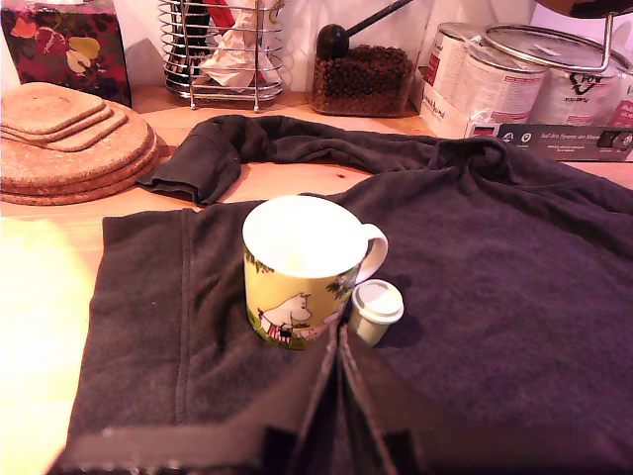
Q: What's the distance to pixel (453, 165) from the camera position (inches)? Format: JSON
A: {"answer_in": 20}
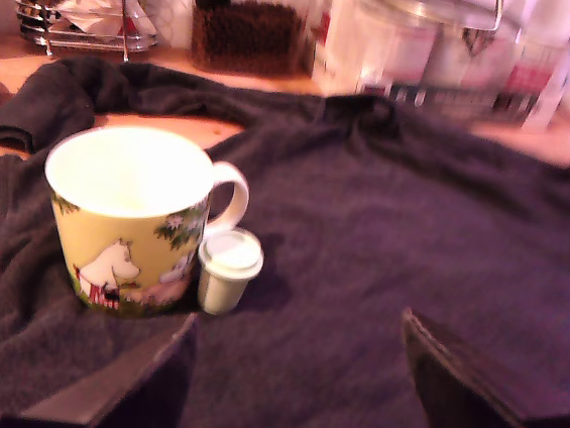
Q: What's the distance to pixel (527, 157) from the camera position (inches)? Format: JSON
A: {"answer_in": 19}
